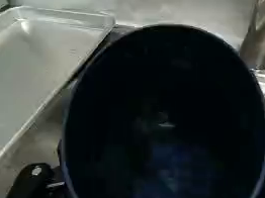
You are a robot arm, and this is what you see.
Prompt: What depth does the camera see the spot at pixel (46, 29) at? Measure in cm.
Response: I'd say 48.6cm.

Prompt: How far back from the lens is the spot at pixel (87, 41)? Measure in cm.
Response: It's 43.5cm away.

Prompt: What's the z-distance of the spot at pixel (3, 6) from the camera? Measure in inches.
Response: Estimated at 19.3in.

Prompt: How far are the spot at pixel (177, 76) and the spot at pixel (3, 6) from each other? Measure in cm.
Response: Straight line: 48.2cm.

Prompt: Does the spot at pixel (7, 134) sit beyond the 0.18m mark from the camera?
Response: Yes.

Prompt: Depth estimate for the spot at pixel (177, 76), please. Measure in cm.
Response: The depth is 13.4cm.

